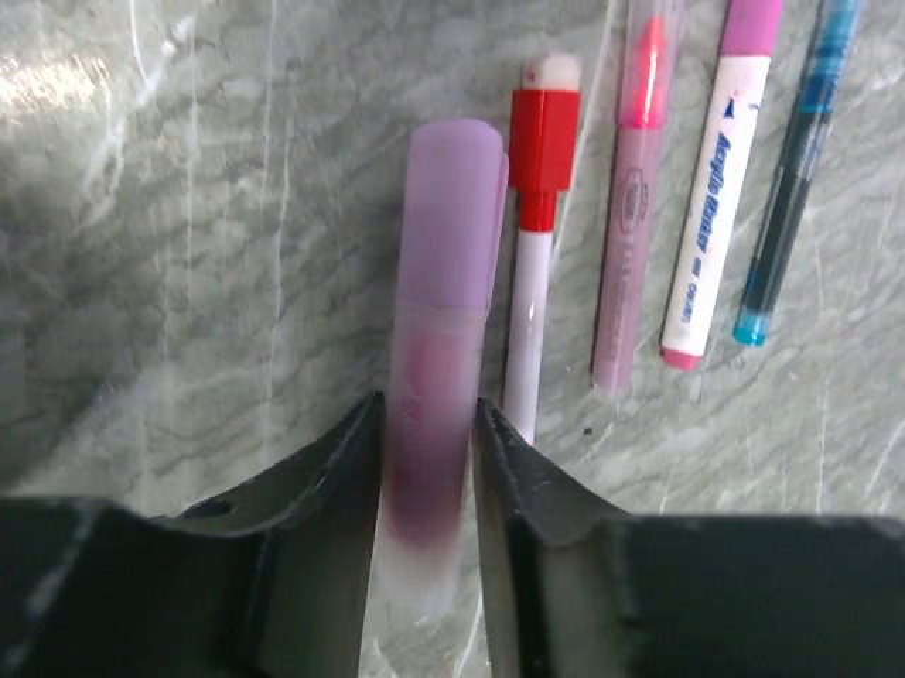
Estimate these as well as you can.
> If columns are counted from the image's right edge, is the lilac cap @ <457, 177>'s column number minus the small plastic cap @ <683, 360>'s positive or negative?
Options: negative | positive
positive
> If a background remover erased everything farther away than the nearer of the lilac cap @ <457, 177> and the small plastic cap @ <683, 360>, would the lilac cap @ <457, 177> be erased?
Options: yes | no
no
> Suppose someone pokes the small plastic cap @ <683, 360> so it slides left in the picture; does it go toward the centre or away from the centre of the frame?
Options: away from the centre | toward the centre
toward the centre
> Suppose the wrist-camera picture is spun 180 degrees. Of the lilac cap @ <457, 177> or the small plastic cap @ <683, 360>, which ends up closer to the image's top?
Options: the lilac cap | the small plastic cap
the small plastic cap
